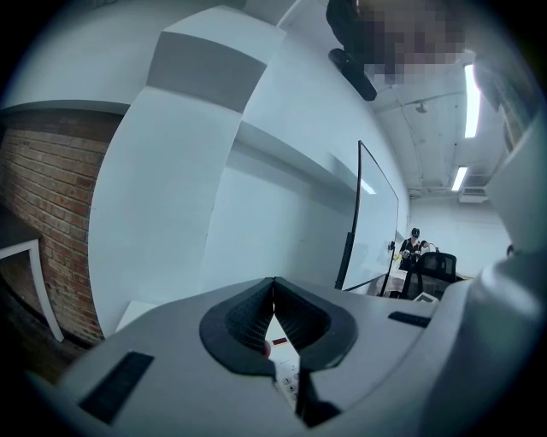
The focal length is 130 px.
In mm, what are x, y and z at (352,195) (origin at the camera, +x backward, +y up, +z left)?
(-947, 179, -647)

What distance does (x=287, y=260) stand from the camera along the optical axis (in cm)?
78.2

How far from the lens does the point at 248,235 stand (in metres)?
0.65

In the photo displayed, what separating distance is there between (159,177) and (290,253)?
2.446 feet

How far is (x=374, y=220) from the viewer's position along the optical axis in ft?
2.50

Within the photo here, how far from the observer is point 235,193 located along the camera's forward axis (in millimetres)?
599

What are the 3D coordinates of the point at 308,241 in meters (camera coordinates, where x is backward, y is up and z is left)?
(-0.860, -0.173, -0.247)

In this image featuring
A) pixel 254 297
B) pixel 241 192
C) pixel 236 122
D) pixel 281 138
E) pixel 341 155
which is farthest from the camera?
pixel 341 155

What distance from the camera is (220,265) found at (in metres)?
0.59

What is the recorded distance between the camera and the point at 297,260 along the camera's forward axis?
823mm

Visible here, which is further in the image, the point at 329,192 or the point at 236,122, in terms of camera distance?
the point at 329,192

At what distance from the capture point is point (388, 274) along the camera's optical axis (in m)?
1.21

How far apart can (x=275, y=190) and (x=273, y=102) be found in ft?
1.47

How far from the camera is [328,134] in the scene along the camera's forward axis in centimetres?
69.8

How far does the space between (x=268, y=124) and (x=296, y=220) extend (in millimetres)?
546

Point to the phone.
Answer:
[286, 356]

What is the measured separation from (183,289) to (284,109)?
86.5cm

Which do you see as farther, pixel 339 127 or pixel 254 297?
pixel 339 127
